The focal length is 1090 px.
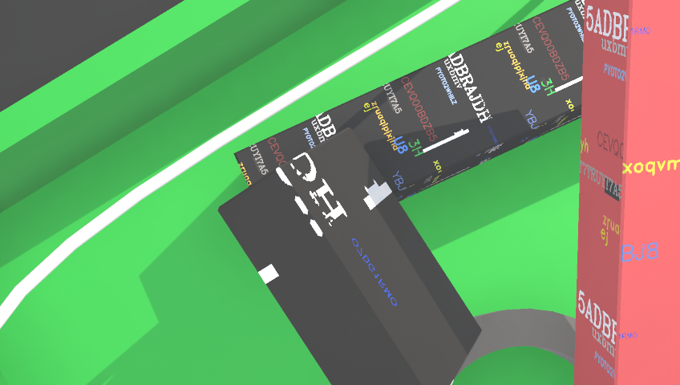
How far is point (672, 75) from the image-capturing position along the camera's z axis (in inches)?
13.13

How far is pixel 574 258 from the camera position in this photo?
454mm

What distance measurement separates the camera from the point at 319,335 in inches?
13.72

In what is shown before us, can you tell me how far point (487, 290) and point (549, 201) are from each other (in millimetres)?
46

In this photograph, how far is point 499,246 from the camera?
45.5cm

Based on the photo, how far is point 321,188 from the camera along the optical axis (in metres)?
0.355

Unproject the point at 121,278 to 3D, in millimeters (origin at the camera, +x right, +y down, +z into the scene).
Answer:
(-91, 36, 454)

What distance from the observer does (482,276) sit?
453mm

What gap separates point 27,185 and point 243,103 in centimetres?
9.5

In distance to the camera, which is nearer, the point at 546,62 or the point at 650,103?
the point at 650,103

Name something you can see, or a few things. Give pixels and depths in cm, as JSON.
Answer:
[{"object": "box", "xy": [352, 269], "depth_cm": 34.3}]

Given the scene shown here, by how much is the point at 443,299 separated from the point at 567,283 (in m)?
0.085

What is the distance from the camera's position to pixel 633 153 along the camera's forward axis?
33.8 centimetres

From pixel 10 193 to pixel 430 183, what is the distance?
6.66 inches

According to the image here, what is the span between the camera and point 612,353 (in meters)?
0.359

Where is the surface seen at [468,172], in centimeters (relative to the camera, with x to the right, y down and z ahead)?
(5.4, -0.9, 45.9)

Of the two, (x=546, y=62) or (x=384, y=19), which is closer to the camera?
(x=546, y=62)

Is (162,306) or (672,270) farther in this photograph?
(162,306)
